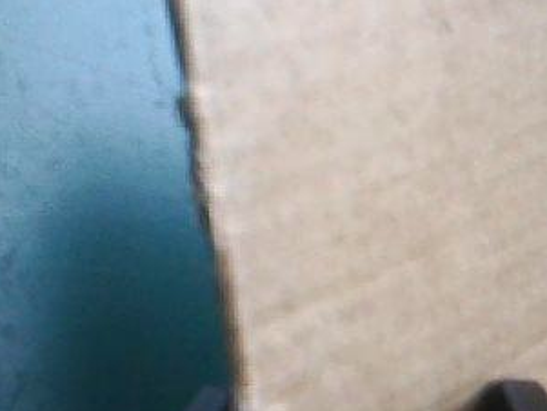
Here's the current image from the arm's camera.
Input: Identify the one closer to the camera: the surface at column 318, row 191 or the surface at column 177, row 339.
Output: the surface at column 318, row 191
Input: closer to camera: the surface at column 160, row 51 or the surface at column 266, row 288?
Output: the surface at column 266, row 288
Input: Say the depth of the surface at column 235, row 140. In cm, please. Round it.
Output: 8 centimetres
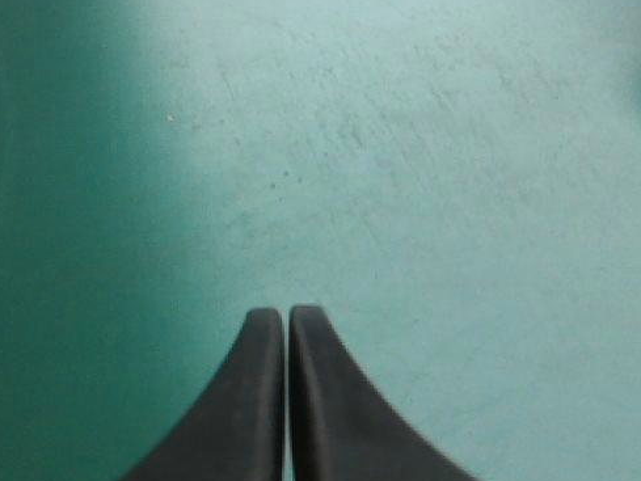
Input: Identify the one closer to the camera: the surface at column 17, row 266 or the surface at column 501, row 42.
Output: the surface at column 17, row 266
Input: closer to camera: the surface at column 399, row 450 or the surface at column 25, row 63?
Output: the surface at column 399, row 450
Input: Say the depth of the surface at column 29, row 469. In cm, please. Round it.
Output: 27 centimetres
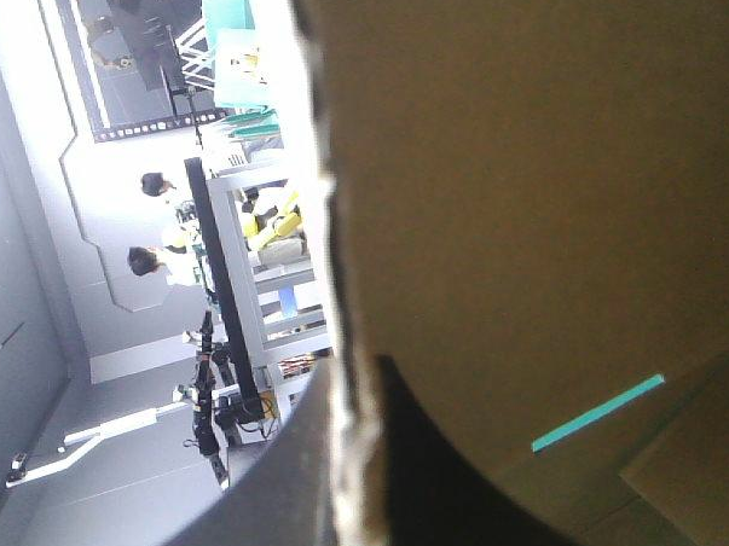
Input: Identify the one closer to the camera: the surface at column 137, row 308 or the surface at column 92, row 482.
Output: the surface at column 92, row 482
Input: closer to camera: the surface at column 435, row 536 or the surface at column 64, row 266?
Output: the surface at column 435, row 536
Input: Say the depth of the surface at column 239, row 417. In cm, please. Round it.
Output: 192 centimetres
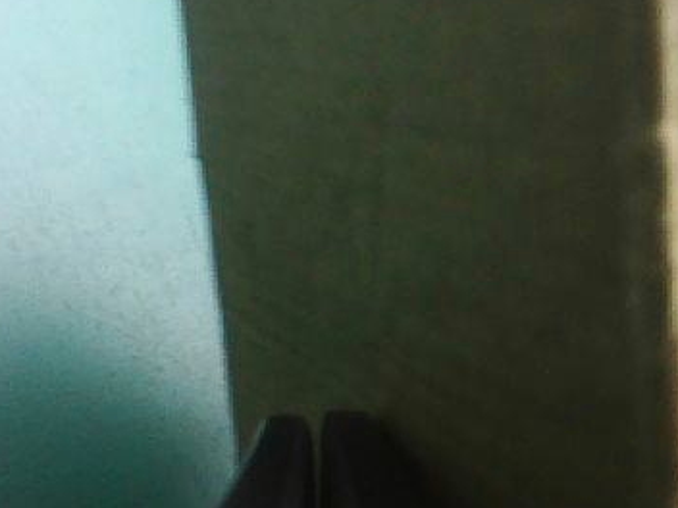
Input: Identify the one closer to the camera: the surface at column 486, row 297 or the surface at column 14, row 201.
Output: the surface at column 486, row 297
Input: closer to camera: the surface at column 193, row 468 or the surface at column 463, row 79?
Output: the surface at column 463, row 79
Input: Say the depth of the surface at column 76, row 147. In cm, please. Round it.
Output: 41 centimetres
